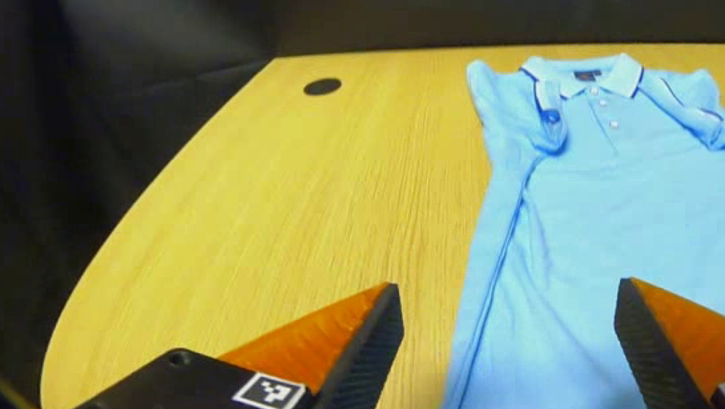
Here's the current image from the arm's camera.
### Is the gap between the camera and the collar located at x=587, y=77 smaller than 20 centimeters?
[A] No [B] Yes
[A] No

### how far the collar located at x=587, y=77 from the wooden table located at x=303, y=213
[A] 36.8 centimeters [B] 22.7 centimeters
[A] 36.8 centimeters

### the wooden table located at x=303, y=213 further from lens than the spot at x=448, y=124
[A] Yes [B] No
[B] No

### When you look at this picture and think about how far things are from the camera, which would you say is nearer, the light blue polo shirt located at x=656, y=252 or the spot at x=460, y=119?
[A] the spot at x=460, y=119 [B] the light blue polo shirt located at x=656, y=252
[B] the light blue polo shirt located at x=656, y=252

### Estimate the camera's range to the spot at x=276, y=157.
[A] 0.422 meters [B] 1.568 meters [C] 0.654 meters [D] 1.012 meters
[A] 0.422 meters

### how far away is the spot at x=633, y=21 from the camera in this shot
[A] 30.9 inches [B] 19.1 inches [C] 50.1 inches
[B] 19.1 inches

